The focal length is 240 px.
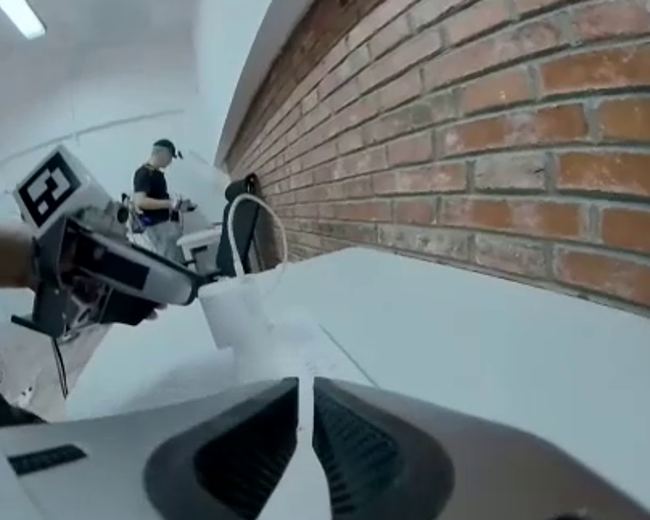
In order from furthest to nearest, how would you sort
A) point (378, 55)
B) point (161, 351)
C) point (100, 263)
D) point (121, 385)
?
point (378, 55)
point (161, 351)
point (121, 385)
point (100, 263)

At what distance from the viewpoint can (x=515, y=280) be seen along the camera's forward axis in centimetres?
32.3

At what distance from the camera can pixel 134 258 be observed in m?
0.160

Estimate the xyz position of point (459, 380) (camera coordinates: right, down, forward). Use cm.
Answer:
(11.2, 9.8, 17.7)

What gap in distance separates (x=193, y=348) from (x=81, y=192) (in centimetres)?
21.7

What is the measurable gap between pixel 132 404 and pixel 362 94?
674mm

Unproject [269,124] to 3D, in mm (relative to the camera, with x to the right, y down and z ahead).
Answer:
(-251, -636, 1031)

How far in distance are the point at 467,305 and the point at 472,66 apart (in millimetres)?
345

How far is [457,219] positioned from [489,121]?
0.164 meters

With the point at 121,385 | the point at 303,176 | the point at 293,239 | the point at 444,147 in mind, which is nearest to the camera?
the point at 121,385

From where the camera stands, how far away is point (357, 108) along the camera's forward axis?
525mm

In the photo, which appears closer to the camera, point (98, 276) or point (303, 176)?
point (98, 276)

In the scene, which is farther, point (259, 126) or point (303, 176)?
point (259, 126)

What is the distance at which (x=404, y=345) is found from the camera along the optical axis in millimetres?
237

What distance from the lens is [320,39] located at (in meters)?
0.542

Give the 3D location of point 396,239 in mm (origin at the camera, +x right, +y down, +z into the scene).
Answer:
(161, -47, 539)

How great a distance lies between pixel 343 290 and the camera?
0.398 metres

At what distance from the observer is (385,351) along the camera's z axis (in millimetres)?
233

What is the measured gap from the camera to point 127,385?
0.201m

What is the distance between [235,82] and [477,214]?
1.037 meters

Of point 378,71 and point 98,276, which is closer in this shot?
point 98,276

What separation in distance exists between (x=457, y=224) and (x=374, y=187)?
0.747ft

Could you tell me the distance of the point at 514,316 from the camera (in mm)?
245
